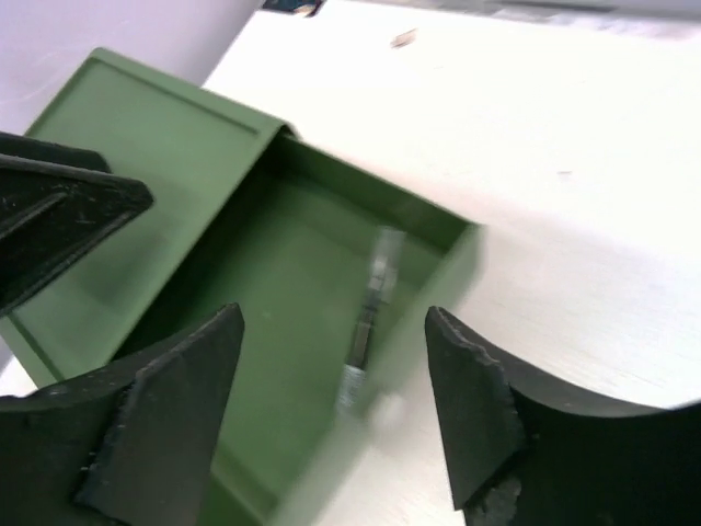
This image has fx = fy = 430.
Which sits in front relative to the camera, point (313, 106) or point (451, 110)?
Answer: point (451, 110)
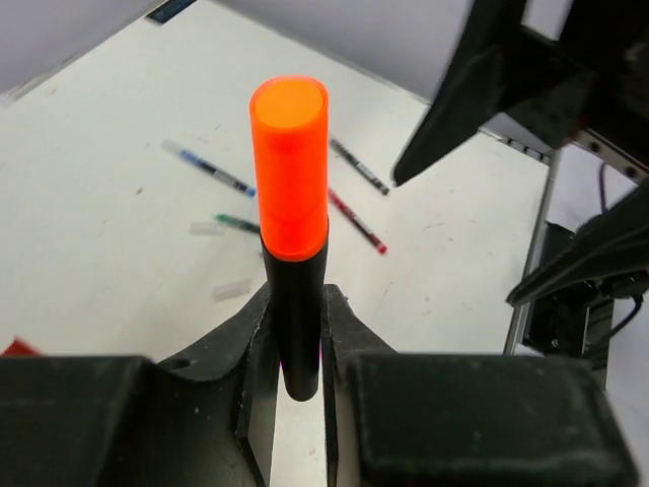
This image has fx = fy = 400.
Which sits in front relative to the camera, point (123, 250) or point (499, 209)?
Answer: point (123, 250)
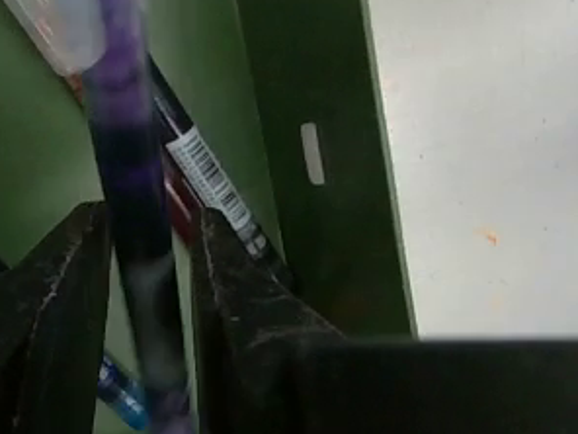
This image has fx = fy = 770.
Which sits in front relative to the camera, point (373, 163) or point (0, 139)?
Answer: point (373, 163)
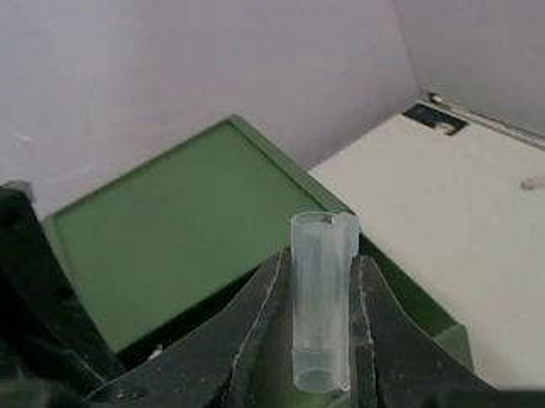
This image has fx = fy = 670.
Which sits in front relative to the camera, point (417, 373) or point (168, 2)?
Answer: point (417, 373)
